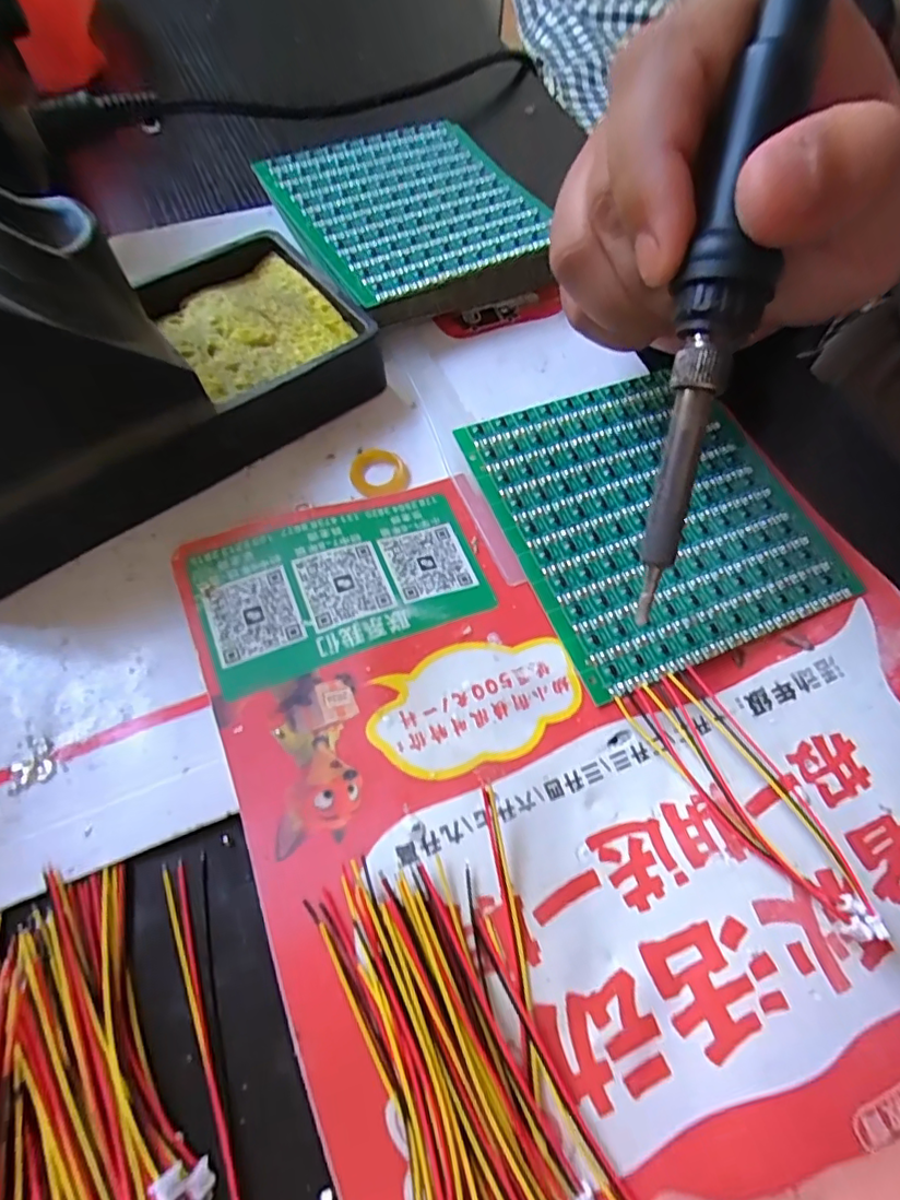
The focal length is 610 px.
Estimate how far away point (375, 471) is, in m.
0.200
